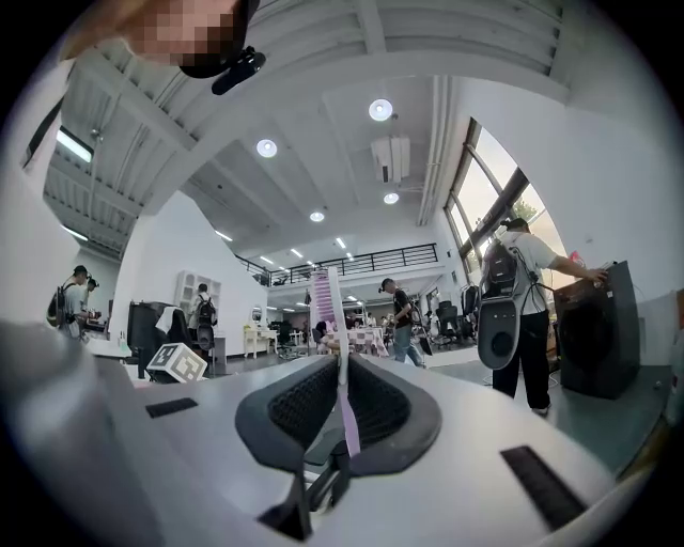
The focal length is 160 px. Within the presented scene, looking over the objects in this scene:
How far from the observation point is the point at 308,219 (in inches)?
280.94

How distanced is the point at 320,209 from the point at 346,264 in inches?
108.84

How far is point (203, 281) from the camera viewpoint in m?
2.885

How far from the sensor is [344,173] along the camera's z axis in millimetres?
5227

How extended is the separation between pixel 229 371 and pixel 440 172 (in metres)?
6.807

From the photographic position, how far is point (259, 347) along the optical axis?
12.850 ft

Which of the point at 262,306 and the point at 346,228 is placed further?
the point at 346,228

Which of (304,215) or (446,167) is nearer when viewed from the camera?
(446,167)

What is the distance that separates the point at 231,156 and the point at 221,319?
16.298 feet

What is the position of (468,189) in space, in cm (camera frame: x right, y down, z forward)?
(322.1, -220.6, 330.0)

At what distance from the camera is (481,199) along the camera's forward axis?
9.478 feet

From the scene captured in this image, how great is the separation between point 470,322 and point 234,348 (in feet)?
18.888

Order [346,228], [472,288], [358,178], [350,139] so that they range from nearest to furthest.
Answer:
[472,288]
[350,139]
[358,178]
[346,228]

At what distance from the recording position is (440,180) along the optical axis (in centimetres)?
392.5

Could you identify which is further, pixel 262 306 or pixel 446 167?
pixel 262 306

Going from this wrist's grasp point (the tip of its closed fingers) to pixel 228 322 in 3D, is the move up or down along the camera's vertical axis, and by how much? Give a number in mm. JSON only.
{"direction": "down", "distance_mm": 1096}

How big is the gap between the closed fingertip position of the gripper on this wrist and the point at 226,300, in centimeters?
441.2

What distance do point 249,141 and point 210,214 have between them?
3.934 metres

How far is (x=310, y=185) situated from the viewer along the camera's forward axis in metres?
5.663

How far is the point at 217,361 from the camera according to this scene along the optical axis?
2.581m

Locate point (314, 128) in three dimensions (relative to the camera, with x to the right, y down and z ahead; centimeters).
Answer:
(-84.2, -416.6, 365.4)

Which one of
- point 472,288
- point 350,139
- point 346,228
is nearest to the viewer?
point 472,288

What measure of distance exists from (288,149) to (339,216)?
336.0cm

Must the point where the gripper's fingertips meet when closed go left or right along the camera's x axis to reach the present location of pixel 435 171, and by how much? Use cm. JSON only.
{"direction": "right", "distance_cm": 258.9}

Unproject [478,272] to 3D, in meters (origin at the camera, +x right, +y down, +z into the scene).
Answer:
(3.590, -0.045, 3.617)

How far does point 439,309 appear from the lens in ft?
11.286

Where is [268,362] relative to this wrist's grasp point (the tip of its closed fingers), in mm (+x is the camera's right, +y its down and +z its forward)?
(-1691, 1932, 3084)
